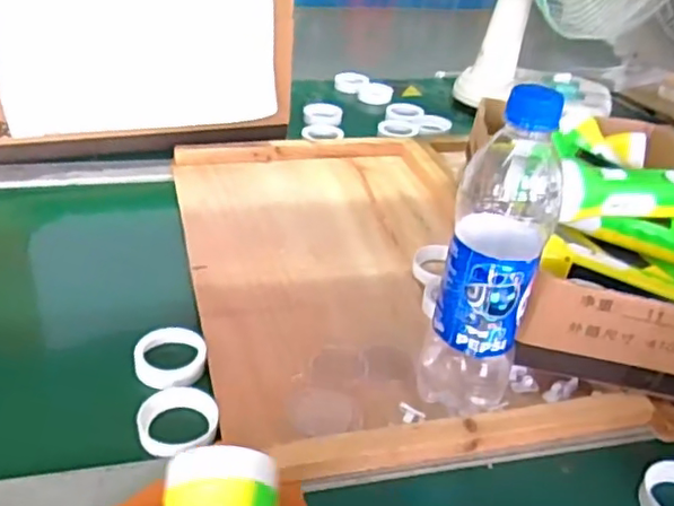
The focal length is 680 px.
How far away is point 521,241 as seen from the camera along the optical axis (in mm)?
422

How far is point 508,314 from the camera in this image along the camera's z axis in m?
0.433

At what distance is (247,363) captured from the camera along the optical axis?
0.519 m

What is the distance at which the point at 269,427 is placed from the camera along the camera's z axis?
0.468m

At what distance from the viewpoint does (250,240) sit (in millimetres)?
670

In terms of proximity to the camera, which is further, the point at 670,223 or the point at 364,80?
the point at 364,80

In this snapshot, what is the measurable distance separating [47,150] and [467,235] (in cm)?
53.9

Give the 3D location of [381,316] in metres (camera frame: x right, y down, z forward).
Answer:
(0.038, 0.055, 0.587)

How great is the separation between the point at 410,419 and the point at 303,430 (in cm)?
7.6

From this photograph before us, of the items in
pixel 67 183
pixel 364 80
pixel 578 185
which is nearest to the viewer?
pixel 578 185

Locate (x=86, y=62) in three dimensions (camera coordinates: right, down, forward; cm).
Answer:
(-27.6, -21.0, 73.7)

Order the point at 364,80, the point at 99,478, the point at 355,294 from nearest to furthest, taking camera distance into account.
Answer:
1. the point at 99,478
2. the point at 355,294
3. the point at 364,80

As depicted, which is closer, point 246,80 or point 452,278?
point 452,278

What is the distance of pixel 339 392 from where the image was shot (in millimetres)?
505

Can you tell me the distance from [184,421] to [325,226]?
11.75 inches

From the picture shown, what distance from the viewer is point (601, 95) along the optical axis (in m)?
1.068

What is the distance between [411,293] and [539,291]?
6.70 inches

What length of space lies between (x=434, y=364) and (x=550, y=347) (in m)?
0.085

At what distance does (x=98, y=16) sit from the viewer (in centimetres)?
72.2

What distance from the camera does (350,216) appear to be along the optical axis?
2.417ft

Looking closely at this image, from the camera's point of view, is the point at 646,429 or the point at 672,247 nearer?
the point at 646,429

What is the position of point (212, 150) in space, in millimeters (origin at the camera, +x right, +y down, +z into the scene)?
(-148, -122, 805)

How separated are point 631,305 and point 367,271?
0.251 m
